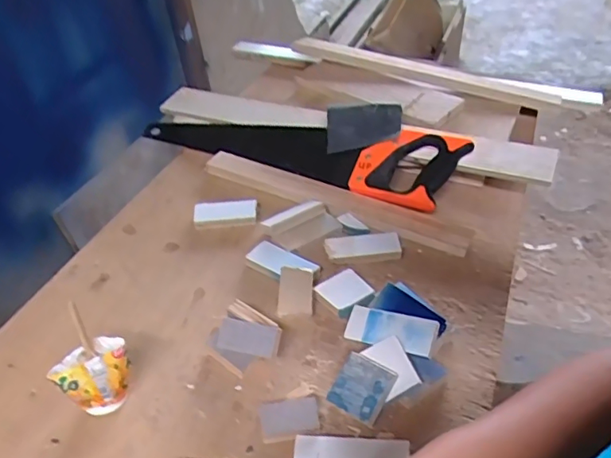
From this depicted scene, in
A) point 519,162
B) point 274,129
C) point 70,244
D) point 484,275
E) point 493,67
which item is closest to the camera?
point 484,275

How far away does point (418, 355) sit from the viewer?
539mm

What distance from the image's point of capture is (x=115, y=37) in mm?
1177

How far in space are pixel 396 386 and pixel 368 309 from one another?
94 mm

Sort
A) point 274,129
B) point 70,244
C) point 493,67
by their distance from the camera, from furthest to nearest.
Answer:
point 493,67 → point 70,244 → point 274,129

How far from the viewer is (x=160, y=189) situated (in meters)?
0.787

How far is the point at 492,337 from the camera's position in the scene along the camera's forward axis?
0.587 m

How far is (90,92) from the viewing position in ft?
3.739

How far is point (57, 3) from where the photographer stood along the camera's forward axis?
103.0cm

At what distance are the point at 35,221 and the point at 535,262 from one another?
1499mm

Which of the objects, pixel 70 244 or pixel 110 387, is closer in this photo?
pixel 110 387

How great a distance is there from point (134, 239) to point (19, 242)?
0.445 meters

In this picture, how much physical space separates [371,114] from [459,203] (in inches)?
7.09

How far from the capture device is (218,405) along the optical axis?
53.4cm

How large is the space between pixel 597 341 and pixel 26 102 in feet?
4.947

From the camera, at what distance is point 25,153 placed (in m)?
1.010

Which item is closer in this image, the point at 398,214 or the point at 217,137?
the point at 398,214

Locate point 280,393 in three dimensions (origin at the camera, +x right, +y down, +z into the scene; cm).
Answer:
(-2.5, 16.5, 54.0)

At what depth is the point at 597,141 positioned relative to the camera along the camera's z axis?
7.505 feet

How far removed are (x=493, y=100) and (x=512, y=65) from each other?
2017 mm

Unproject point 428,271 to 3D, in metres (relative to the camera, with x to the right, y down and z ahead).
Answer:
(0.151, 0.052, 0.664)

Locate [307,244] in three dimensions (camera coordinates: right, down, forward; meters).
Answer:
(0.003, 0.020, 0.679)

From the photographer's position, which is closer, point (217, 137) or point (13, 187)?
point (217, 137)
